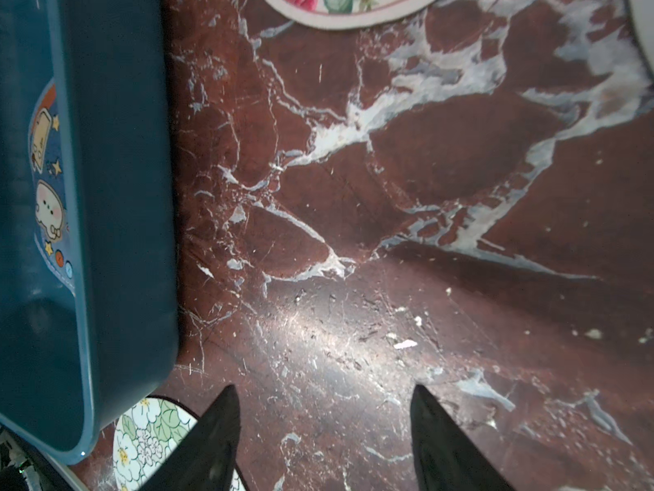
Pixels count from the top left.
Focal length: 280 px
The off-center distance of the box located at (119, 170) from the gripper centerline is 0.112 m left.
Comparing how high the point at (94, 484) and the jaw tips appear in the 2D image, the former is lower.
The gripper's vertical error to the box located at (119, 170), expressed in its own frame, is 0.053 m up.
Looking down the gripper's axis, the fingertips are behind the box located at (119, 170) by 0.088 m.
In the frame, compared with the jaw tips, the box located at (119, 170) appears higher.
